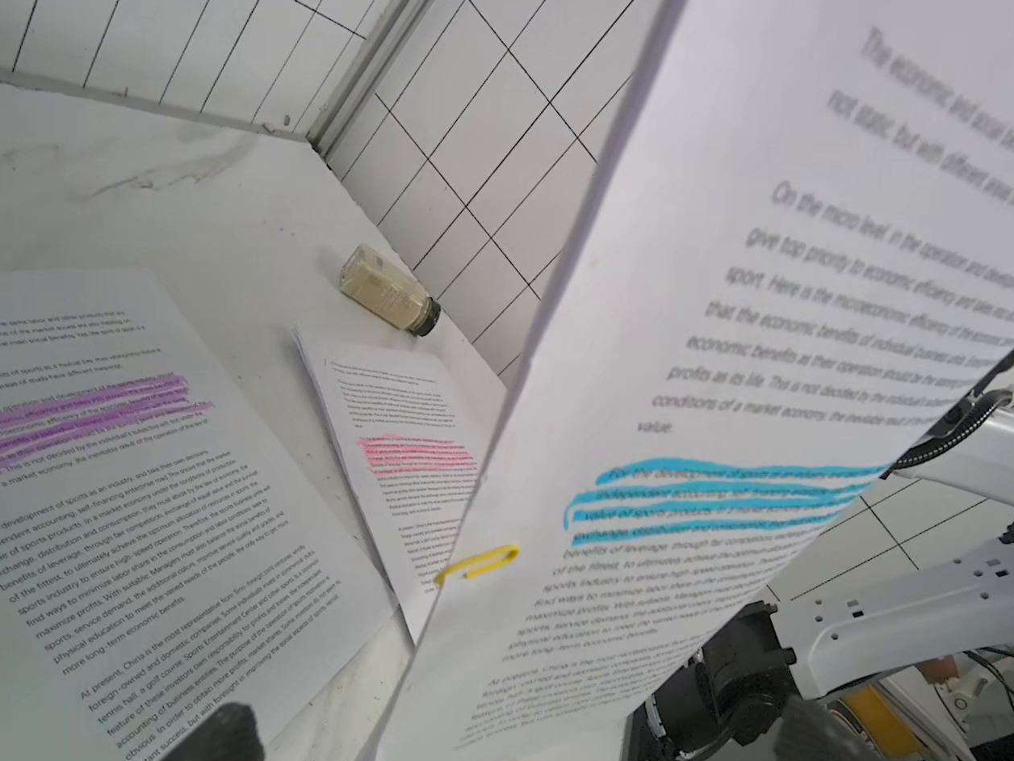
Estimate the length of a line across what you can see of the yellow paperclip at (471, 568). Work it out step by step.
True span ≈ 2.1 cm
Endpoints: (433, 581), (519, 552)
Apparent span = sqrt((519 - 433)^2 + (581 - 552)^2) = 91 px
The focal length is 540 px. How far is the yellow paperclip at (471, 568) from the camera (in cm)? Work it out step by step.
Distance = focal length * true span / apparent span = 540 * 2.1 / 91 = 12.5 cm
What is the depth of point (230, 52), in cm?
56.7
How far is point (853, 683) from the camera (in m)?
0.455
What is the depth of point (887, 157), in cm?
8.7
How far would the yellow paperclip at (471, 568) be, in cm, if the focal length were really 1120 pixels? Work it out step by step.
Distance = focal length * true span / apparent span = 1120 * 2.1 / 91 = 25.8 cm
